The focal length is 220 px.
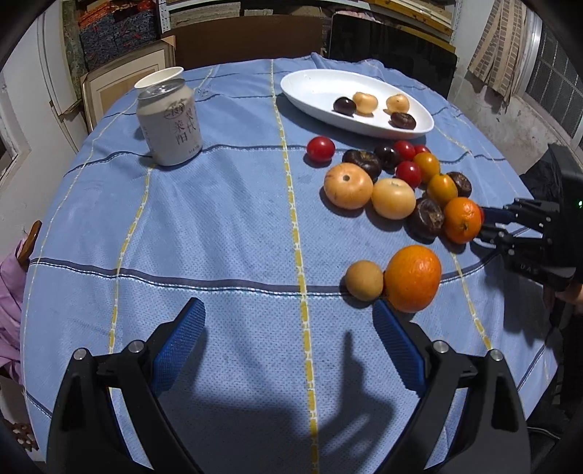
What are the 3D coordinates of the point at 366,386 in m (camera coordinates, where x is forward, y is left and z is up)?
(0.120, -0.052, -0.097)

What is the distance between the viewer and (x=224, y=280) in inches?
6.13

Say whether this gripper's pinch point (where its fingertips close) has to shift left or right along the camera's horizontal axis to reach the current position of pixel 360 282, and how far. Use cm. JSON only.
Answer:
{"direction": "right", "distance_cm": 4.7}

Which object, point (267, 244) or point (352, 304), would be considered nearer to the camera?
point (352, 304)

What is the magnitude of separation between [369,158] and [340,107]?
0.387 ft

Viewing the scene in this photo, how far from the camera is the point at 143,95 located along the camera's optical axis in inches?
6.10

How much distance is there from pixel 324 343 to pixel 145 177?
241 mm

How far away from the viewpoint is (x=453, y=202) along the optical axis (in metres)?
0.174

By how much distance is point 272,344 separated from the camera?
0.440 ft

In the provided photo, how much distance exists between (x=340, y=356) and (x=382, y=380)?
3.6 centimetres

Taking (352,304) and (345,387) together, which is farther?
(352,304)

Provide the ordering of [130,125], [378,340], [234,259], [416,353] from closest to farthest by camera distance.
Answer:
[416,353] < [378,340] < [234,259] < [130,125]

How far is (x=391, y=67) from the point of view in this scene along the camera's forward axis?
1339mm

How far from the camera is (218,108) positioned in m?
0.297

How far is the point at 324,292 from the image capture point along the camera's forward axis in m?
0.157

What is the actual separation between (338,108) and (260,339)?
29.8cm

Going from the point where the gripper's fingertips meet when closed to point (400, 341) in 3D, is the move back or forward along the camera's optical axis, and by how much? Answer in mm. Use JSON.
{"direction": "back", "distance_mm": 53}

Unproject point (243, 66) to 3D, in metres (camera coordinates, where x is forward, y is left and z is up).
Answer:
(0.437, 0.114, 0.441)

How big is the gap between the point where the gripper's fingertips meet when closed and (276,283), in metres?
0.029

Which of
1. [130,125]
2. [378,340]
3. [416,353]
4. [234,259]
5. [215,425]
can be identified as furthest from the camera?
[130,125]

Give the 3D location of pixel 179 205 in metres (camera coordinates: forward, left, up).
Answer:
(0.191, 0.101, 0.032)

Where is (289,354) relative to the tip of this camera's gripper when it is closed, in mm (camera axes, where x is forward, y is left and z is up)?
(1, -1, -39)

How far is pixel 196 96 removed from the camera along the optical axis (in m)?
0.329

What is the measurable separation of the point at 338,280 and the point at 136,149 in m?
0.301

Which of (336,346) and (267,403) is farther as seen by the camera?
(336,346)

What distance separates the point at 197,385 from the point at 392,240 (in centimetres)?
19.2

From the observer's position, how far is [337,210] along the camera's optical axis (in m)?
0.195
